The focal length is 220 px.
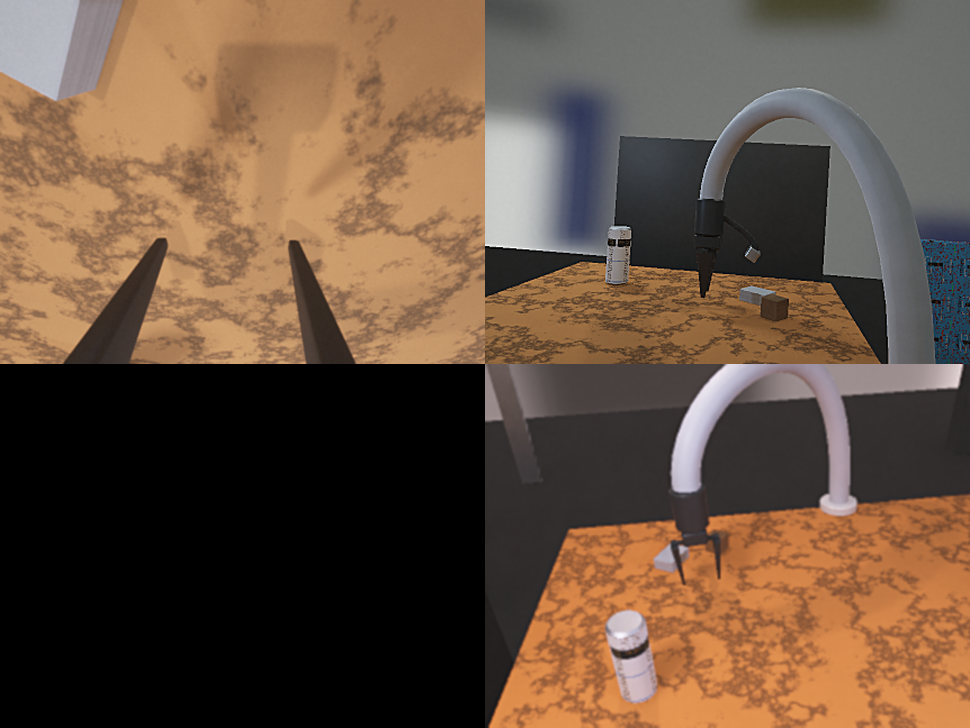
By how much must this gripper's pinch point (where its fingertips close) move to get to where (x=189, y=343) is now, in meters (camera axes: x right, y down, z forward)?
(-0.045, 0.128, 0.103)

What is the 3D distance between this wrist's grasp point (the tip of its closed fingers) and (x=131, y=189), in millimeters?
60

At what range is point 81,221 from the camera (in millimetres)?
130

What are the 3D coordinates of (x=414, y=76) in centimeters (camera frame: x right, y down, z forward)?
(7.3, -4.5, 9.2)

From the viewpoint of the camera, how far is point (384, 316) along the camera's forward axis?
0.646 ft

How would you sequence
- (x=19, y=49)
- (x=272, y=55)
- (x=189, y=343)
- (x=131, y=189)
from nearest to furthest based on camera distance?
(x=19, y=49) → (x=272, y=55) → (x=131, y=189) → (x=189, y=343)

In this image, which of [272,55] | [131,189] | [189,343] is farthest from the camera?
[189,343]

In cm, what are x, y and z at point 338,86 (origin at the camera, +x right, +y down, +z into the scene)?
(4.1, -4.1, 9.4)

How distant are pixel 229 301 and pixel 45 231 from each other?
0.137 metres

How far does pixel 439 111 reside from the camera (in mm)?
101

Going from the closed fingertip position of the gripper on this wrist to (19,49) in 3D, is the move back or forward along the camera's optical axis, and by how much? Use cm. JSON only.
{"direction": "back", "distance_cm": 4.9}

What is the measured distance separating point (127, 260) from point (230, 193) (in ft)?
0.294

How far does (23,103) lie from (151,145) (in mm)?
54

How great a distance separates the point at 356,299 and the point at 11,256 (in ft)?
0.838

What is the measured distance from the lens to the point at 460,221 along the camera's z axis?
0.451 feet

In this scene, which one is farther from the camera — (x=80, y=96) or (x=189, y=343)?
(x=189, y=343)

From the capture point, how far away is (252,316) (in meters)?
0.191

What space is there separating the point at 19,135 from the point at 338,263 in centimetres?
19.8

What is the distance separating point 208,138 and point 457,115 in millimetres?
118

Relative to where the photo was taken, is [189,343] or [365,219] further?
[189,343]

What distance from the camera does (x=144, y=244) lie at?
0.141 m

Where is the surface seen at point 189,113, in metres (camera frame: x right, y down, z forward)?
(-0.024, -0.031, 0.098)

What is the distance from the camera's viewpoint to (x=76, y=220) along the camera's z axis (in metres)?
0.129

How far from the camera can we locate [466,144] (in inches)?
4.32

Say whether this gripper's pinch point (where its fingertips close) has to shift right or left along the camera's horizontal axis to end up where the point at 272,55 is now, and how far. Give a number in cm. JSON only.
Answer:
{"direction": "right", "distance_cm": 2.0}

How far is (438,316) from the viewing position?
0.655 ft
